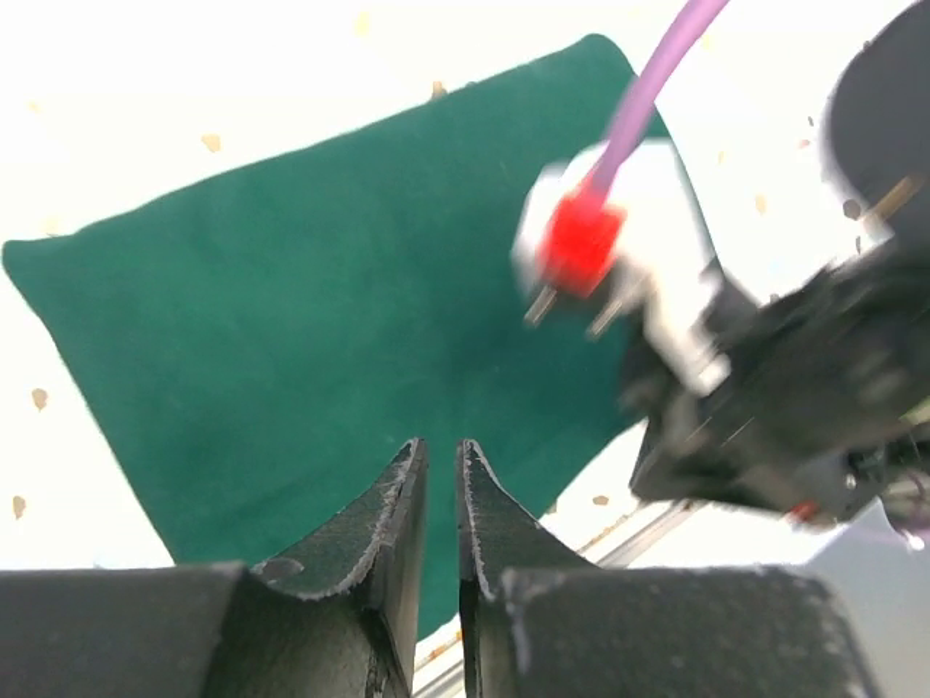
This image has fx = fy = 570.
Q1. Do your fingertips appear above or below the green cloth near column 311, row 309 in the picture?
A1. Below.

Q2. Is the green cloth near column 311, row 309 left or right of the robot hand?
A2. Left.

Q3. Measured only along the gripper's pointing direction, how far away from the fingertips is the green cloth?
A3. About 13.1 centimeters.

